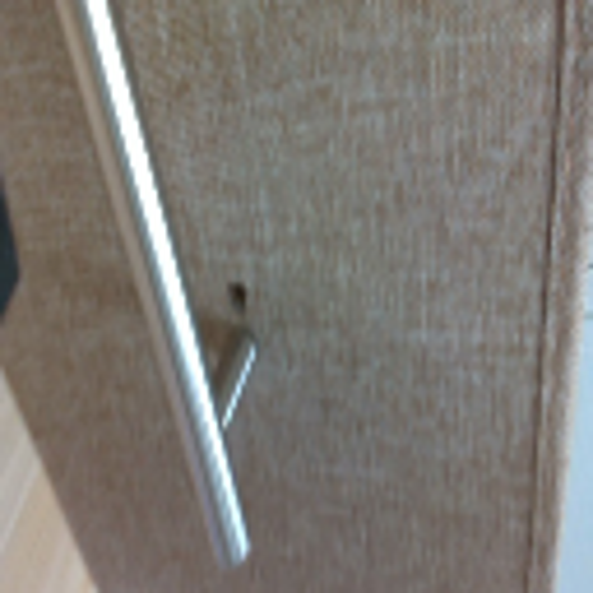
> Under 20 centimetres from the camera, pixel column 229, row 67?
yes
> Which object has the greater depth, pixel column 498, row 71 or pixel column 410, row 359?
pixel column 410, row 359
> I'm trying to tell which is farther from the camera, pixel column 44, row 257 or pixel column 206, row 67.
pixel column 44, row 257
